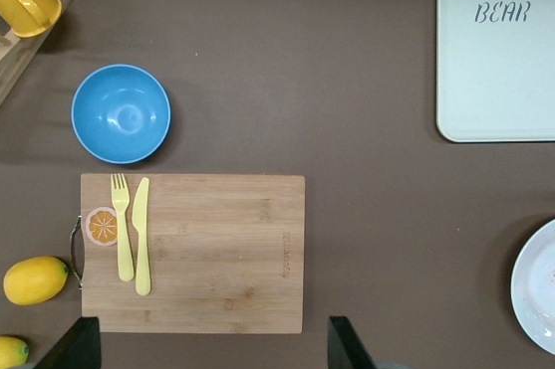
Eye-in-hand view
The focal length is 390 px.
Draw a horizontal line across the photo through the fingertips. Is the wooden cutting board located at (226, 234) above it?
yes
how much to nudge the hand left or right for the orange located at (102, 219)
left: 19.1 centimeters
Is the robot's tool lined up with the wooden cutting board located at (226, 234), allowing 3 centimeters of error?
no
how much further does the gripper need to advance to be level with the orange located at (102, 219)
around 39.7 centimeters
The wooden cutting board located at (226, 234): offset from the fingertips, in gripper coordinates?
left: 0.9 centimeters, down: 5.4 centimeters, forward: 40.2 centimeters
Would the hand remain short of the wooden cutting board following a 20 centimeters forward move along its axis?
yes
